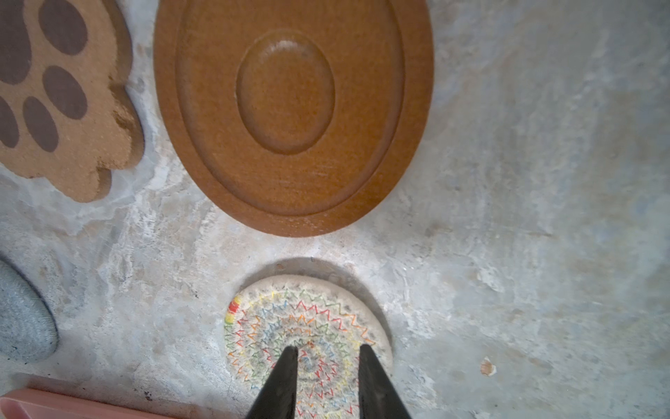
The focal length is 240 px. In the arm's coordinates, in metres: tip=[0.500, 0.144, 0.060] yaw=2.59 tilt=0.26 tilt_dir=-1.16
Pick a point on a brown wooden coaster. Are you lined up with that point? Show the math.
Brown wooden coaster: pixel (294, 85)
Spot straight below the gripper: (332, 309)
Gap right in the image ~ -0.015 m
Gap up in the image ~ 0.097 m
Image right, in the arm's axes = (cos(yaw), sin(yaw)) = (cos(2.59), sin(2.59)) = (-0.852, 0.524)
Image up, in the arm's axes = (-sin(yaw), cos(yaw)) = (-0.524, -0.852)
Move = gap right * image right + gap up * image up = -0.015 * (-0.852, 0.524) + 0.097 * (-0.524, -0.852) = (-0.038, -0.091) m
New position = tip + move = (0.500, 0.144) + (-0.038, -0.091) = (0.462, 0.053) m
Length of the move = sqrt((-0.038)**2 + (-0.091)**2) = 0.099 m
Lined up (within 0.02 m)? 0.099 >= 0.02, so no
